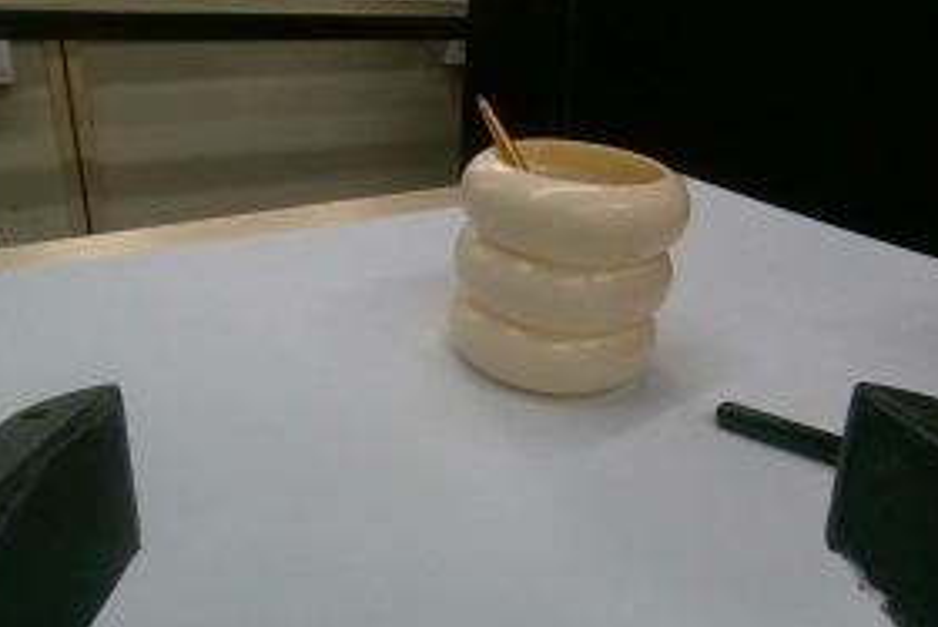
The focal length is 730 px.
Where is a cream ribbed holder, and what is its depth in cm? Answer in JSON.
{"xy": [574, 226], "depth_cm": 29.4}
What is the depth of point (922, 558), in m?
0.07
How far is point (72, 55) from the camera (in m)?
1.36
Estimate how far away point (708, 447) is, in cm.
31.1
